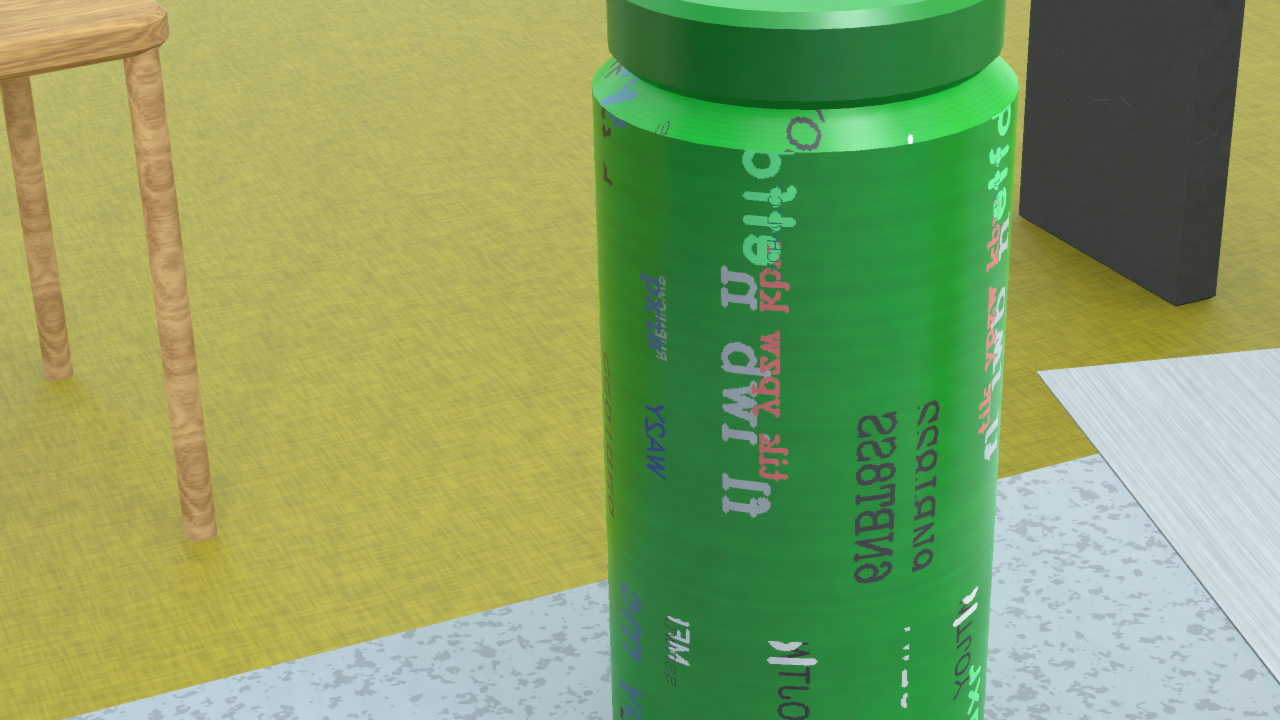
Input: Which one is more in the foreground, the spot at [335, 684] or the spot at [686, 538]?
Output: spot at [686, 538]
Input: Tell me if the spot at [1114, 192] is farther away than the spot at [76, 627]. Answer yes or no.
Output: yes
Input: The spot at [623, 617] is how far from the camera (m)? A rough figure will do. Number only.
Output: 0.4
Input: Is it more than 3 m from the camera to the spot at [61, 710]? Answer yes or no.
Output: no
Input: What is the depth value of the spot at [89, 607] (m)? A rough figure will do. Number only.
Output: 1.8
